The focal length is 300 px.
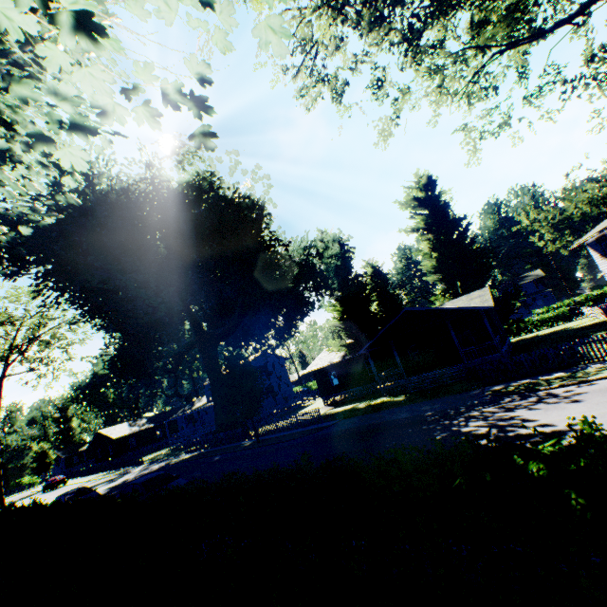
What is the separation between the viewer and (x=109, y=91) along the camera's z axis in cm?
395

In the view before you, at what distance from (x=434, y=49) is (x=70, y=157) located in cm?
1084

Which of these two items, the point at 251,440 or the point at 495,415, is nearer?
the point at 495,415

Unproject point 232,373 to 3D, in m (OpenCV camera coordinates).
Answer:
(-5.78, 5.70, 24.81)

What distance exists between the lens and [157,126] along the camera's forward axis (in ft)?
14.0

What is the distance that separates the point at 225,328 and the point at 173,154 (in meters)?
17.5

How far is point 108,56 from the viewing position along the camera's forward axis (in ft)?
12.7

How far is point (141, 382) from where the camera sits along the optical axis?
127 feet

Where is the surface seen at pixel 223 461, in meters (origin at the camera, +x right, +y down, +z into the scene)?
(-5.91, 11.65, 22.39)

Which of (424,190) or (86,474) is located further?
(86,474)

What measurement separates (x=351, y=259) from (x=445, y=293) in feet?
41.0

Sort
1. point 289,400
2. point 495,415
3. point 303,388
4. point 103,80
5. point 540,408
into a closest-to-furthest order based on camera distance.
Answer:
point 103,80, point 540,408, point 495,415, point 289,400, point 303,388

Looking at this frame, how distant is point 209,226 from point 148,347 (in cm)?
1593

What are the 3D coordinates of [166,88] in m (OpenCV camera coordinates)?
(-1.89, -2.97, 4.20)

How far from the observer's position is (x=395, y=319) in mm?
26203

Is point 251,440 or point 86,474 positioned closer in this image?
point 251,440

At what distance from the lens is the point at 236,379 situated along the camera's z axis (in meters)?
24.8

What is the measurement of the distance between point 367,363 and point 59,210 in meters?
31.3

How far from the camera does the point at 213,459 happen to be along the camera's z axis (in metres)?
24.7

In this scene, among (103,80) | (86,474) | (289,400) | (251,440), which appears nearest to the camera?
(103,80)

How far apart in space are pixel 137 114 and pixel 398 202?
1692 inches

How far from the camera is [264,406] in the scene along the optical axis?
46688mm

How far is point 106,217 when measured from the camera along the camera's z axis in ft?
85.8
